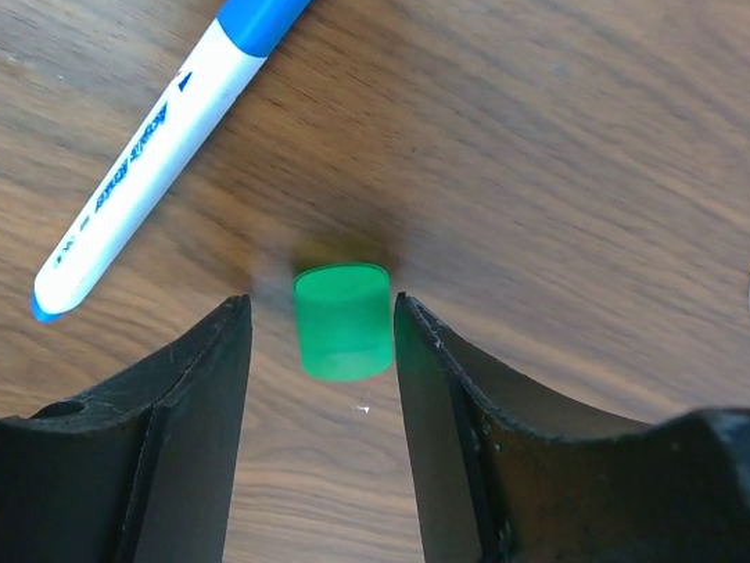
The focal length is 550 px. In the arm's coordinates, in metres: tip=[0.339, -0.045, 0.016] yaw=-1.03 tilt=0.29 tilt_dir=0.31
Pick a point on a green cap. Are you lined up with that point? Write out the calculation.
Green cap: at (340, 300)
Spot straight below the gripper: (320, 304)
Offset right in the picture ~ 0.006 m
Offset up in the picture ~ 0.004 m
Picture right, in the arm's axes = (cos(yaw), sin(yaw)) = (cos(-1.03), sin(-1.03)) = (0.515, -0.857)
Picture up, in the arm's axes = (-sin(yaw), cos(yaw)) = (0.857, 0.515)
Move = offset right * picture right + offset up * picture up = 0.006 * (0.515, -0.857) + 0.004 * (0.857, 0.515) = (0.007, -0.003) m
Goal = tip + move = (0.339, -0.045) + (0.007, -0.003) = (0.346, -0.048) m
Length of the move = sqrt(0.007**2 + (-0.003)**2) = 0.008 m
Lined up (within 0.02 m)? 0.008 < 0.02, so yes
